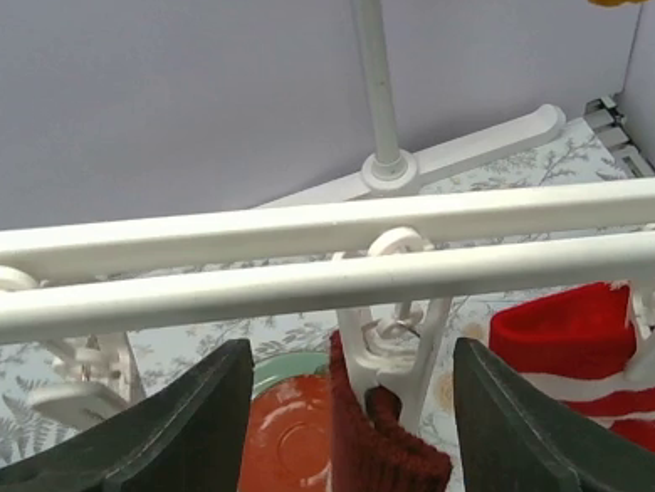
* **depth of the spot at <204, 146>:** 24 inches
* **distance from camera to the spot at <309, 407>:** 21 inches
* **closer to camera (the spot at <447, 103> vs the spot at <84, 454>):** the spot at <84, 454>
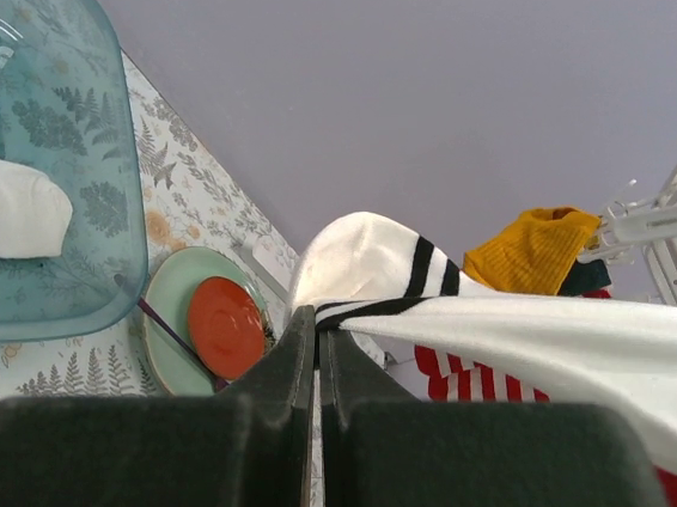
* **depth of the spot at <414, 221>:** 29 inches
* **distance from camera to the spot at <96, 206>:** 18 inches
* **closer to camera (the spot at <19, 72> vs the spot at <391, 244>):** the spot at <391, 244>
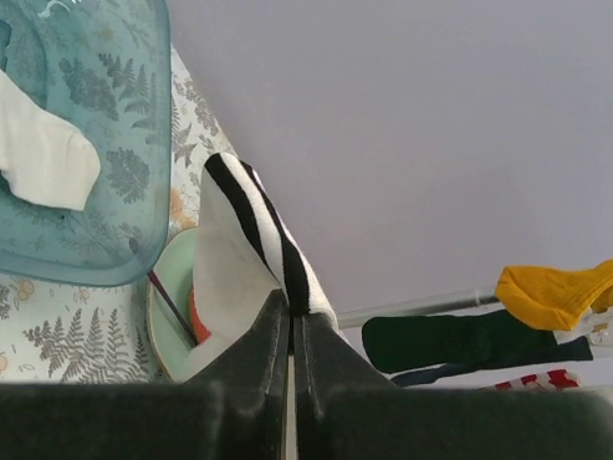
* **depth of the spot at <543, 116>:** 24 inches
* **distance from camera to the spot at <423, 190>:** 28 inches
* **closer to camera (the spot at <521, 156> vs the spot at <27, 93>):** the spot at <27, 93>
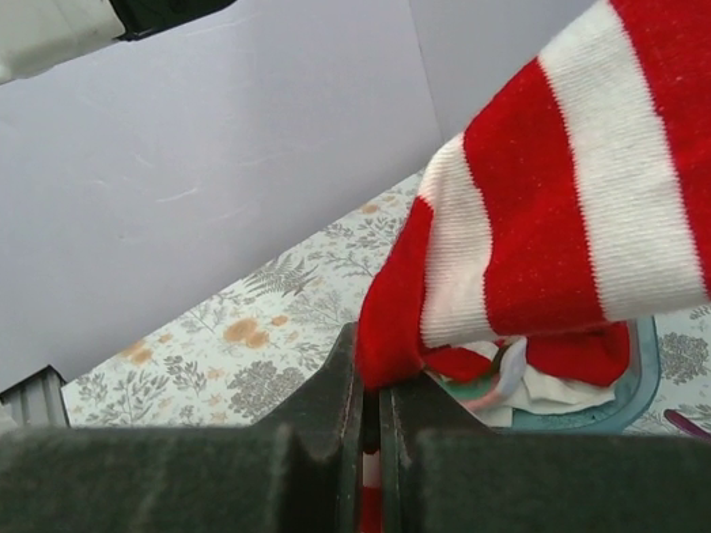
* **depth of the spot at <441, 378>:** 18 inches
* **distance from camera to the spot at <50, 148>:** 26 inches
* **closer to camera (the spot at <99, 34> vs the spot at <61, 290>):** the spot at <99, 34>
